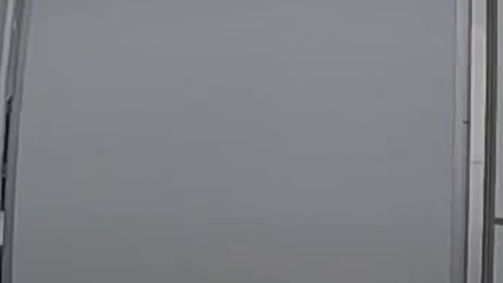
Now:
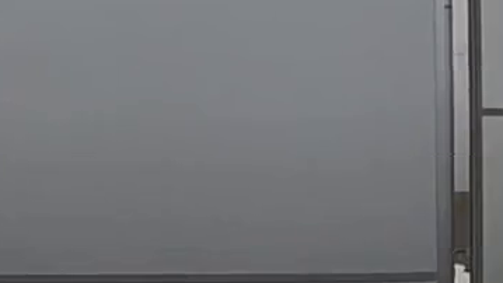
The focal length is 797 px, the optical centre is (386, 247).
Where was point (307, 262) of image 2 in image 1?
out of view
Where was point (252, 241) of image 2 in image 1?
out of view
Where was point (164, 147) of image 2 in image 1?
[199, 241]
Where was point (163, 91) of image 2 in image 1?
[200, 189]
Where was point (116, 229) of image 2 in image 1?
out of view
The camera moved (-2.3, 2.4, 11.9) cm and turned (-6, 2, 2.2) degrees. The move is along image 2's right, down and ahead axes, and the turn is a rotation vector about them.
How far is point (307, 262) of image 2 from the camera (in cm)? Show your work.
Same point in image 1: out of view, so can't triangulate
Depth ≈ 149.6 cm
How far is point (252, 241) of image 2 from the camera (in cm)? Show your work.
Same point in image 1: out of view, so can't triangulate
Depth ≈ 149.1 cm
